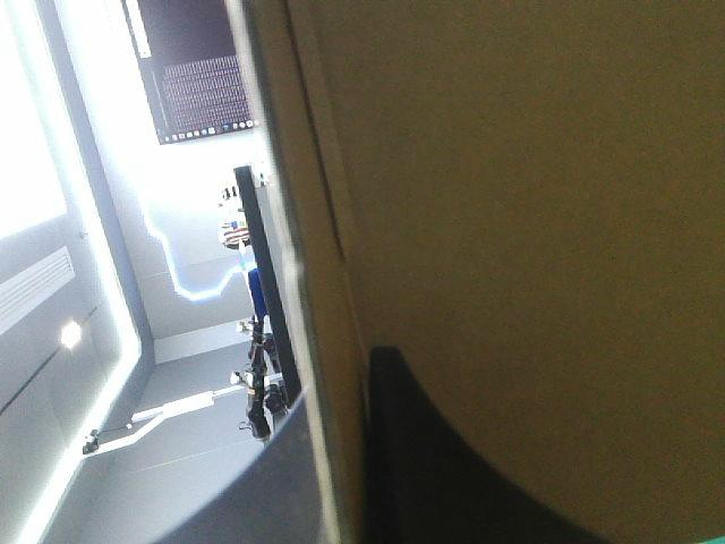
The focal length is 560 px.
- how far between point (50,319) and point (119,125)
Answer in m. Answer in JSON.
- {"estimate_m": 1.30}
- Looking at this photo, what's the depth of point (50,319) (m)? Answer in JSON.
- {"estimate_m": 3.03}
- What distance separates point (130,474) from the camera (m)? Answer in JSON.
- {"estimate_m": 3.20}
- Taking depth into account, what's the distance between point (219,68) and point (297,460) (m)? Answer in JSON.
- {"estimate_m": 3.83}
